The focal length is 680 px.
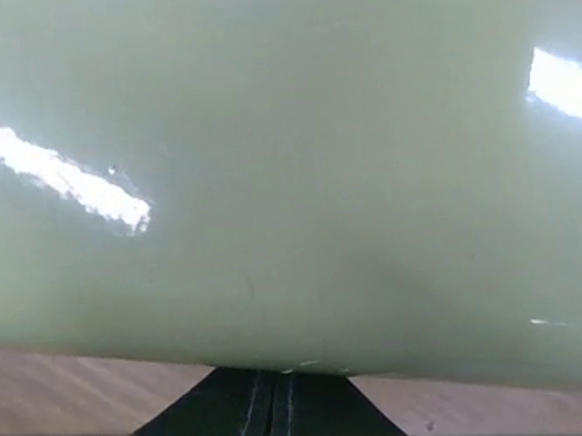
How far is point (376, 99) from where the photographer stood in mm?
87

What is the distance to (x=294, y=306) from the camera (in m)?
0.090

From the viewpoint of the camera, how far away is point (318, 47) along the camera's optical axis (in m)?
0.086

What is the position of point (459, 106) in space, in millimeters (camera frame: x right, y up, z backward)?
(21, 14, -86)

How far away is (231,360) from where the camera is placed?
0.094 meters

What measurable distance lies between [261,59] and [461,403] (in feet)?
0.700

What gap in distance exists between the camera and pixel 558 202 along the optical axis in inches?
3.45

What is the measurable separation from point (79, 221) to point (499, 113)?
0.056 metres

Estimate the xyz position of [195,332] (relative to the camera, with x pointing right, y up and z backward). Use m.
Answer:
(-0.013, -0.015, -0.092)

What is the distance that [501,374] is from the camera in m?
0.092

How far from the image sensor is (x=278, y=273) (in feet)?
0.294

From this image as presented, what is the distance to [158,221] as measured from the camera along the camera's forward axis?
8.9cm

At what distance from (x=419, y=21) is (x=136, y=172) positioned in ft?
0.133

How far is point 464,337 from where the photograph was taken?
0.297 ft

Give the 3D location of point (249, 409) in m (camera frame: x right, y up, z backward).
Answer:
(-0.005, -0.025, -0.089)

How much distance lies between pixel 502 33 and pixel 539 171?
0.71 inches

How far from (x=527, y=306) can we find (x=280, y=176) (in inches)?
1.45

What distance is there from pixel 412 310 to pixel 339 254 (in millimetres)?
12
